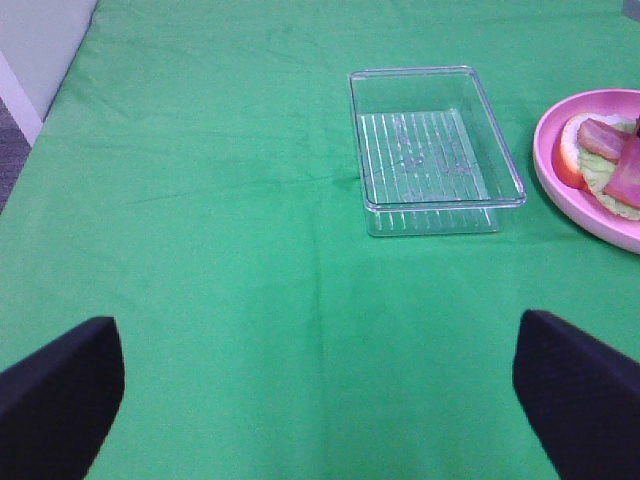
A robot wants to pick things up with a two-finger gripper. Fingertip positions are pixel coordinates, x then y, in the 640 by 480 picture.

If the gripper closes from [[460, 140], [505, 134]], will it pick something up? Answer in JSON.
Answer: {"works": true}

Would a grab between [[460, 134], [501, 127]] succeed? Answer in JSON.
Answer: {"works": true}

